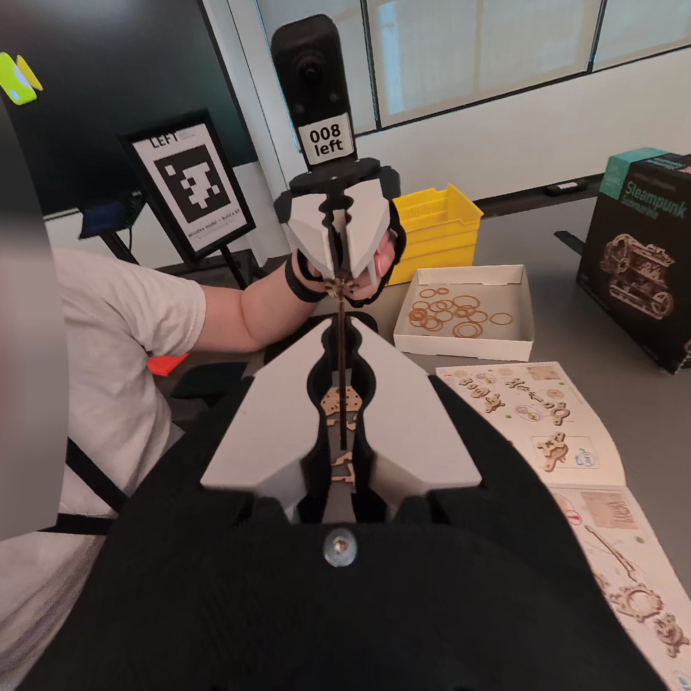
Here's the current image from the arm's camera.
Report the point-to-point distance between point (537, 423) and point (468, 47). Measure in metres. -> 2.95 m
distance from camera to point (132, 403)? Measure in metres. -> 0.36 m
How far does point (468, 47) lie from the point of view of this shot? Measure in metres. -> 2.09 m
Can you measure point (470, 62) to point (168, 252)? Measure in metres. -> 2.92 m
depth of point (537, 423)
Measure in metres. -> 0.28 m
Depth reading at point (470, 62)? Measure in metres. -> 2.14 m
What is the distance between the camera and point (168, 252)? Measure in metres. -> 2.73 m
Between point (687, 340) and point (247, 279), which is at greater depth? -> point (247, 279)
